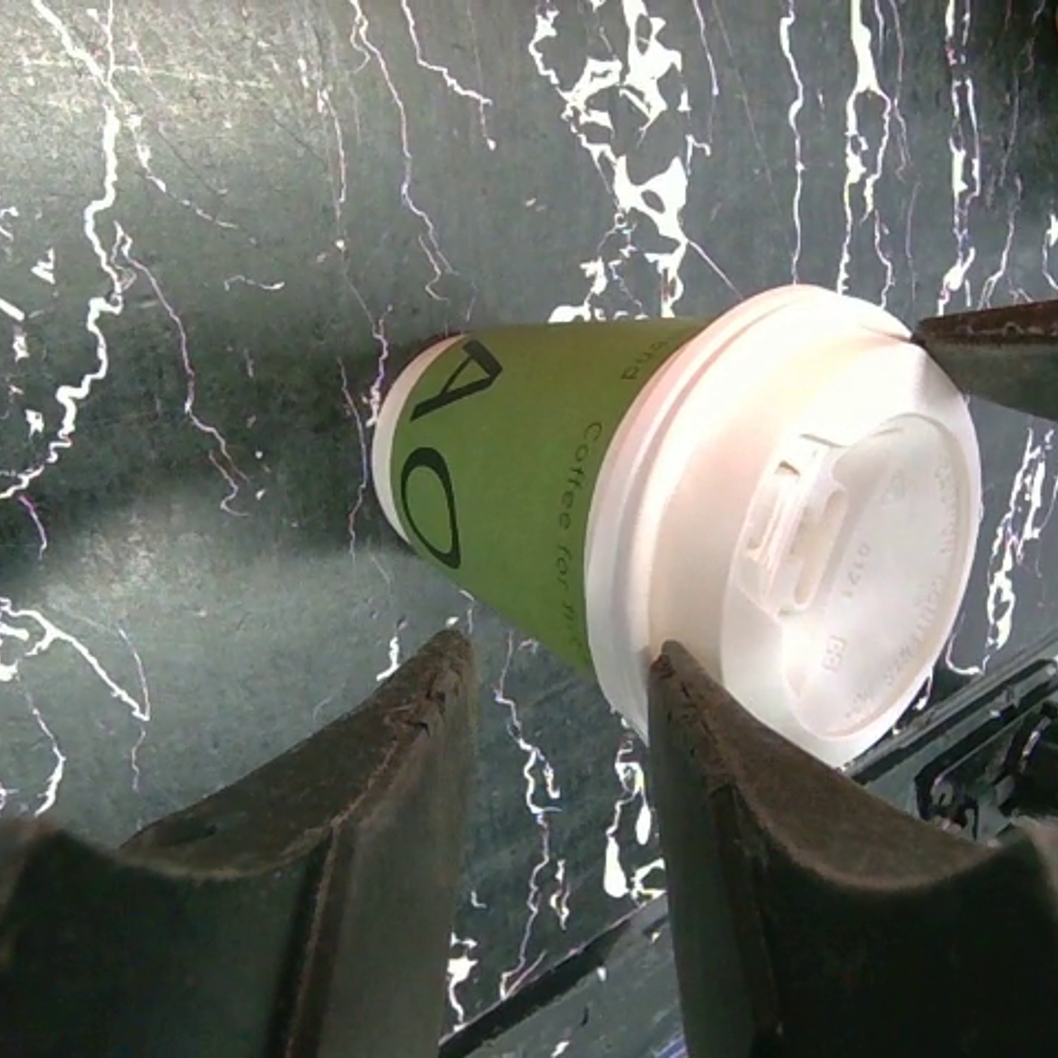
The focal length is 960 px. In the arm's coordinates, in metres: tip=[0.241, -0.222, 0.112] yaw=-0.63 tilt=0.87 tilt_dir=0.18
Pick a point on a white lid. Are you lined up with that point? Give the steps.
White lid: at (785, 523)
Where the gripper would land if lowered vertically: (292, 518)
Gap right in the picture ≈ 0.028 m
Gap up in the picture ≈ 0.021 m
Picture right, in the arm's axes = (cos(yaw), sin(yaw)) = (cos(-0.63), sin(-0.63)) = (0.808, -0.589)
Picture up, in the arm's axes = (-sin(yaw), cos(yaw)) = (0.589, 0.808)
Move = gap right * picture right + gap up * picture up = 0.028 * (0.808, -0.589) + 0.021 * (0.589, 0.808) = (0.035, 0.000) m
New position = tip + move = (0.241, -0.222) + (0.035, 0.000) = (0.276, -0.222) m
Length of the move = sqrt(0.035^2 + 0.000^2) = 0.035 m
Lined up (within 0.02 m)? 0.035 >= 0.02, so no
